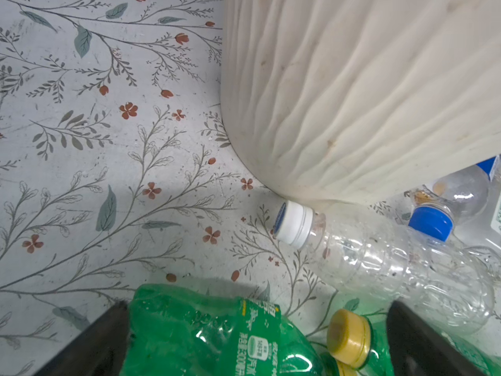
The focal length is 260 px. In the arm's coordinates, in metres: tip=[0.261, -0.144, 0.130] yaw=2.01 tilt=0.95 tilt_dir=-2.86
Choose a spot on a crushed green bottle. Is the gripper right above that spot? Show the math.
Crushed green bottle: pixel (206, 342)
Where the gripper would land: (226, 315)
Offset right in the picture ~ -0.013 m
Offset up in the picture ~ -0.013 m
Picture right, in the arm's axes = (cos(yaw), sin(yaw)) = (cos(2.01), sin(2.01)) = (-0.425, 0.905)
Picture up, in the arm's axes = (-sin(yaw), cos(yaw)) = (-0.905, -0.425)
Move = offset right * picture right + offset up * picture up = -0.013 * (-0.425, 0.905) + (-0.013) * (-0.905, -0.425) = (0.017, -0.006) m
Goal = tip + move = (0.261, -0.144) + (0.017, -0.006) = (0.278, -0.150) m
Distance to move = sqrt(0.017**2 + (-0.006)**2) = 0.018 m
Lined up (within 0.02 m)? 0.018 < 0.02, so yes
